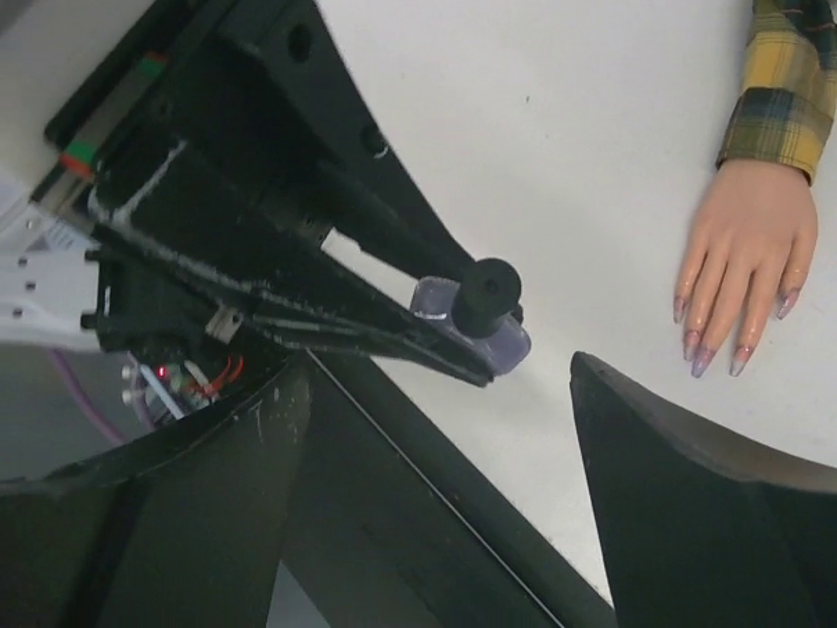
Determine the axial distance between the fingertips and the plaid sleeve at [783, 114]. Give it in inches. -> 11.1
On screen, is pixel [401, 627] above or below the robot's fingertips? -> below
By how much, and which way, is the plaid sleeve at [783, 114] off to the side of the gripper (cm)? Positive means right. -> 25.5
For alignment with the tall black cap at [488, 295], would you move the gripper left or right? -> right
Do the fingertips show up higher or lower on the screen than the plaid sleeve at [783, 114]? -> lower
